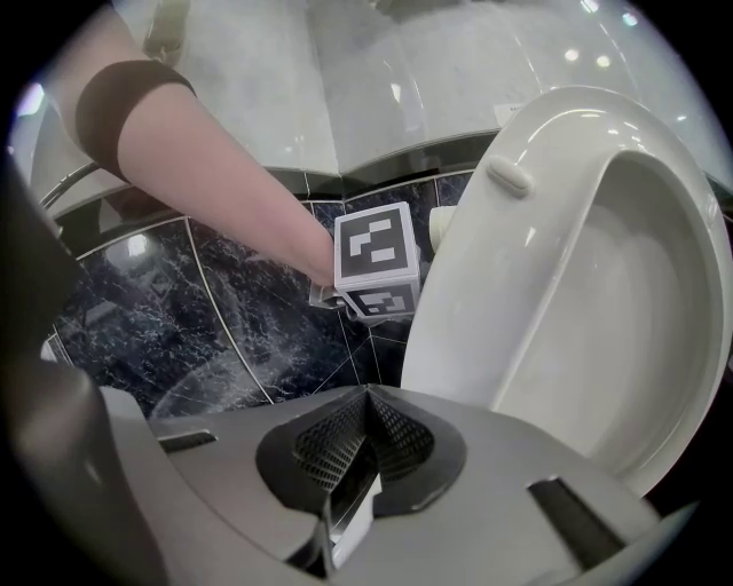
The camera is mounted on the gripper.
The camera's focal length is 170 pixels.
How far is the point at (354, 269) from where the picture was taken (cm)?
It's 13.0 centimeters away.
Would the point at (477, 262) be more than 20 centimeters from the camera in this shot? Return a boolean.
false
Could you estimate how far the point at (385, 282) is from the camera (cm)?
I'd estimate 12.3 centimeters.
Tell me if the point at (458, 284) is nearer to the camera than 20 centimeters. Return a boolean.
true
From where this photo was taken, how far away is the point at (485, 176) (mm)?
Its depth is about 85 millimeters.
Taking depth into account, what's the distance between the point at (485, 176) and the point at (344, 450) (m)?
It's about 0.187 meters.
